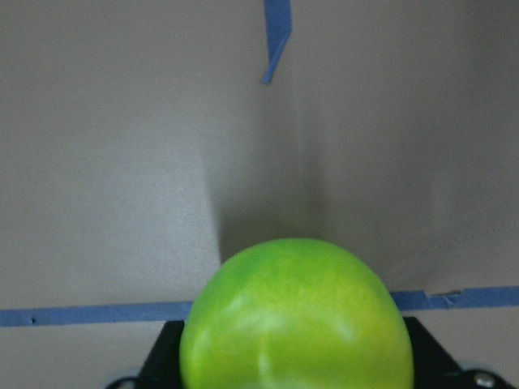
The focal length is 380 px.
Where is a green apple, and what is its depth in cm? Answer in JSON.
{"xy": [294, 314], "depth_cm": 11.4}
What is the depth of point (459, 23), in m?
0.137
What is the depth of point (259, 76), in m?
0.149
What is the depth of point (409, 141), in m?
0.149
